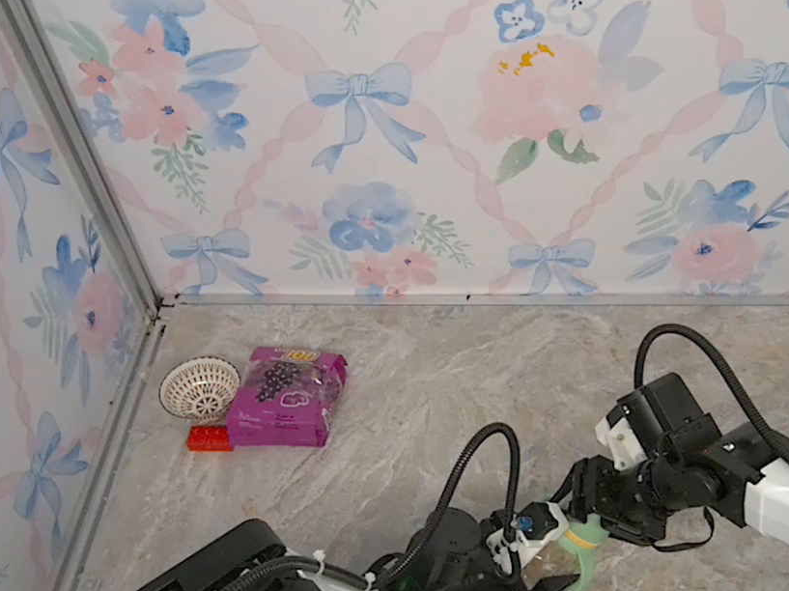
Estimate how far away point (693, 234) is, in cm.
117.8
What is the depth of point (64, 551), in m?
0.999
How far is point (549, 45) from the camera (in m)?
0.946
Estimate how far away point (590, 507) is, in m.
0.732
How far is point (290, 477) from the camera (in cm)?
101.9
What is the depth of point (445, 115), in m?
1.020
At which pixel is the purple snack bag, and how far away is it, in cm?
(285, 395), 102.3 cm
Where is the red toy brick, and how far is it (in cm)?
(200, 436), 104.2 cm
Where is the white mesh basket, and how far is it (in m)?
(201, 386), 1.096 m
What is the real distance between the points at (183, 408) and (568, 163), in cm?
67.7
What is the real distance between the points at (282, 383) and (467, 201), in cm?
40.0
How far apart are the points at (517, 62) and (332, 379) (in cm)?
50.8
